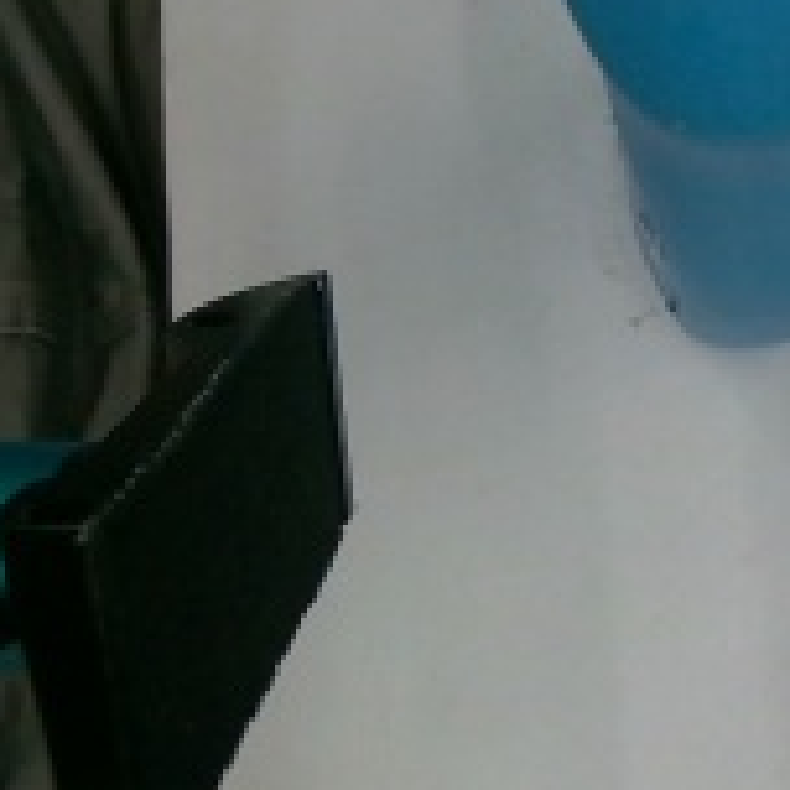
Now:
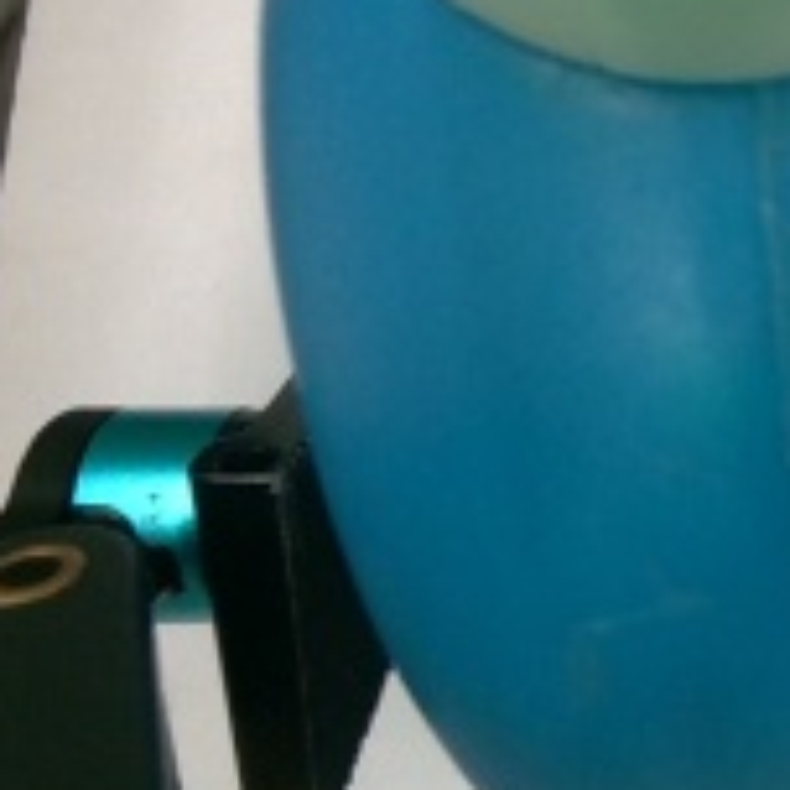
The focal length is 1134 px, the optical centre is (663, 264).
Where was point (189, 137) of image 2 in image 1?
out of view
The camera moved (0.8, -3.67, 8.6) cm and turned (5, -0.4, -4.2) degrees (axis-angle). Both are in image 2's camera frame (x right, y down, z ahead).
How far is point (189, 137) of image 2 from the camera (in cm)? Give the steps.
Match in image 1: out of view, so can't triangulate
Depth by eye: about 24.6 cm
